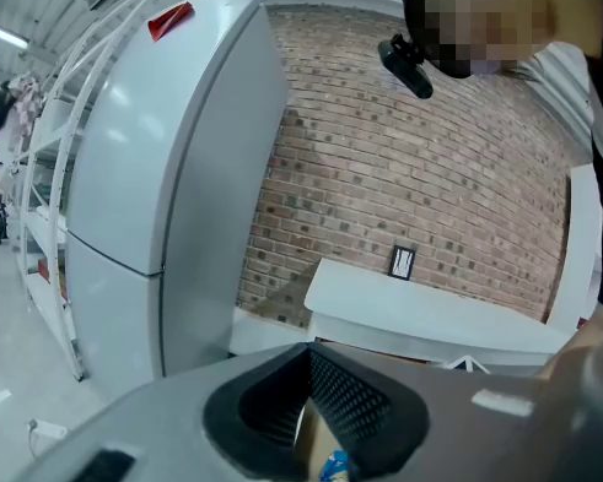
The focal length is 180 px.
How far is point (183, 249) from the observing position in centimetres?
42.2

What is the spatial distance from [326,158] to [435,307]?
76.1 centimetres

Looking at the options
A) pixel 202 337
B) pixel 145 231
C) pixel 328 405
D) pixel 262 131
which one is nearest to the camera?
pixel 328 405

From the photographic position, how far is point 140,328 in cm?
32.5

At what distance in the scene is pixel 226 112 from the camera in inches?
16.91

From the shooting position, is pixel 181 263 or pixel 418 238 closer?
pixel 181 263

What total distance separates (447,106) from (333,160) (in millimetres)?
763

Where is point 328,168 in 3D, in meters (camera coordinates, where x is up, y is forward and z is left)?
(0.346, 0.853, -0.127)

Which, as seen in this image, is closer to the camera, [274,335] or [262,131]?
[262,131]

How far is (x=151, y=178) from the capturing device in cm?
30.2

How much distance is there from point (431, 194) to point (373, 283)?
583 mm

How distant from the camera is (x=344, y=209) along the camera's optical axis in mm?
851

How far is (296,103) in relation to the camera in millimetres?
859

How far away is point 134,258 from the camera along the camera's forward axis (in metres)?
0.310

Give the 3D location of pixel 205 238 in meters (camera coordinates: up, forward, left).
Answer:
(0.010, 0.511, 0.282)

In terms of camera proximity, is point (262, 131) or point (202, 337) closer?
point (202, 337)

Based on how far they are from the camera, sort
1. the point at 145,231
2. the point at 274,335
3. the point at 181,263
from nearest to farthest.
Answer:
the point at 145,231 → the point at 181,263 → the point at 274,335

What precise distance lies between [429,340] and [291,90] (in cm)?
119.6

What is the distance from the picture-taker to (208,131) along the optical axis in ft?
1.288

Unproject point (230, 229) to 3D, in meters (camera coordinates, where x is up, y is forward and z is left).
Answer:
(0.042, 0.650, 0.259)

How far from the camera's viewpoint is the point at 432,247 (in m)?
0.801

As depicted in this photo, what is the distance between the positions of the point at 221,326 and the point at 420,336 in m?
0.777

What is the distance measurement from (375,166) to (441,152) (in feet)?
1.245
